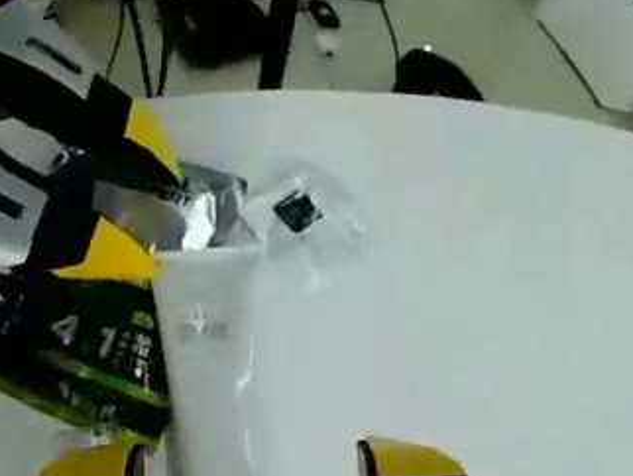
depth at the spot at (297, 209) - 24 cm
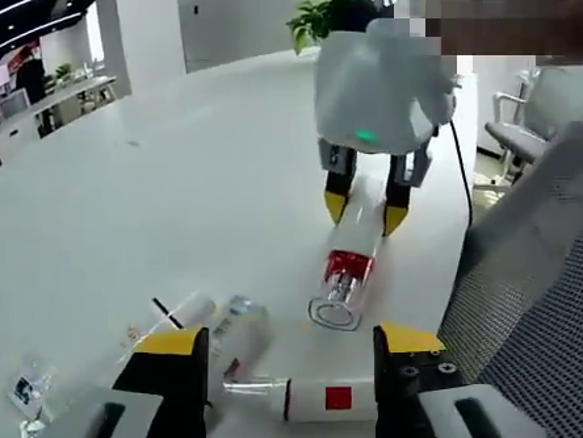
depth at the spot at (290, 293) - 23 cm
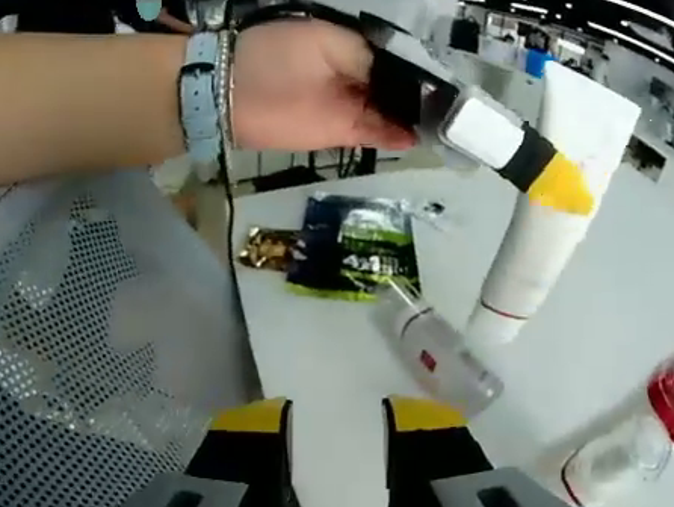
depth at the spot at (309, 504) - 15 cm
